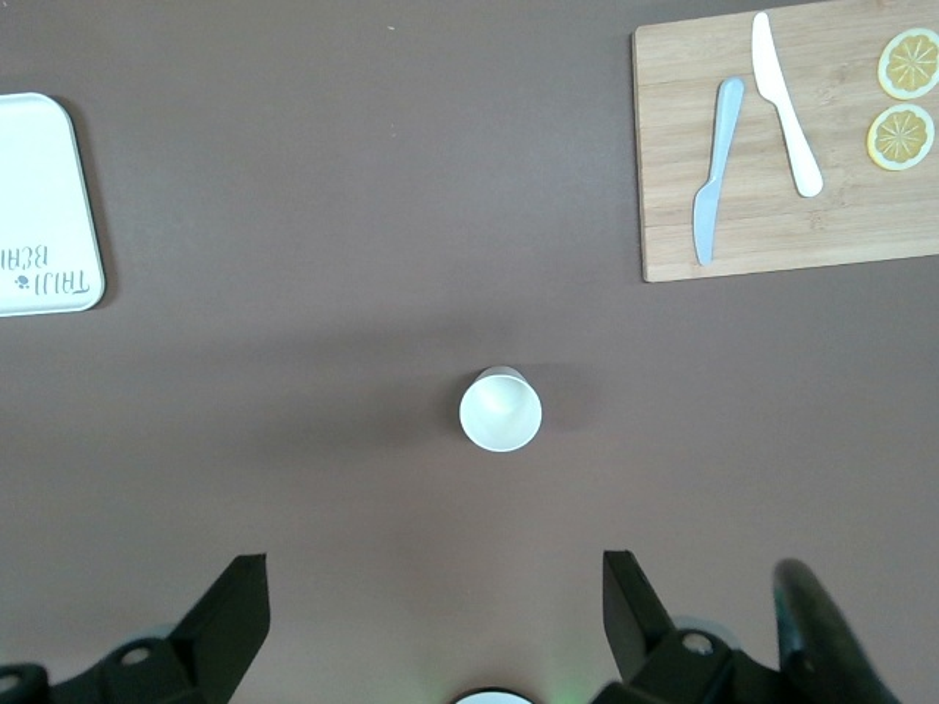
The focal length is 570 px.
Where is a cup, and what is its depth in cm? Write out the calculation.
Position in the image: (501, 407)
Endpoints: (470, 385), (531, 436)
Span in pixels = √((531 − 470)² + (436 − 385)²) = 80 px
Real span ≈ 7.7 cm
Distance = focal length × real span / span in pixels = 570 × 7.7 / 80 = 54.9 cm
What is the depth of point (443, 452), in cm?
62.9
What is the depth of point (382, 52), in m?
0.549
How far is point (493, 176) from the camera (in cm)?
56.8
